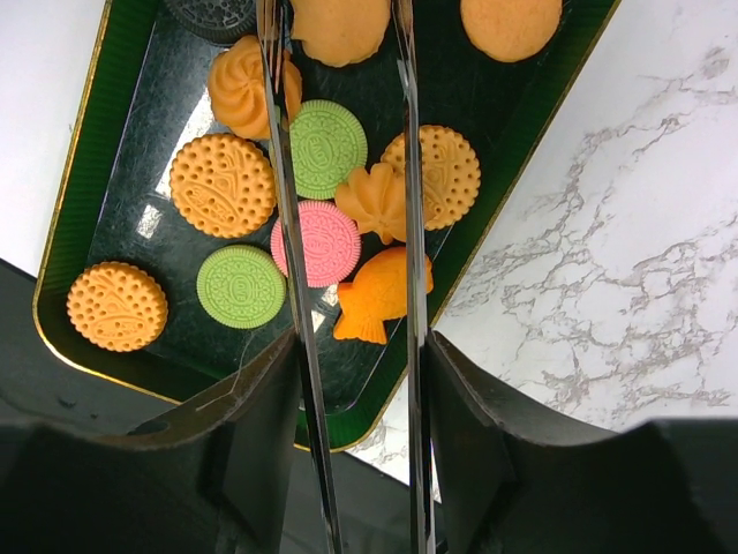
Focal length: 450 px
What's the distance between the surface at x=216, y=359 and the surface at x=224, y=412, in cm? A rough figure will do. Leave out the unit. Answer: 18
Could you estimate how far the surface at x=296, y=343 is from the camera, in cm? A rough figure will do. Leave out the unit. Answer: 13
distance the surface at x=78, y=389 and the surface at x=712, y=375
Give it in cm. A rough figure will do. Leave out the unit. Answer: 37
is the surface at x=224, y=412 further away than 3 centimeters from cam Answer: Yes
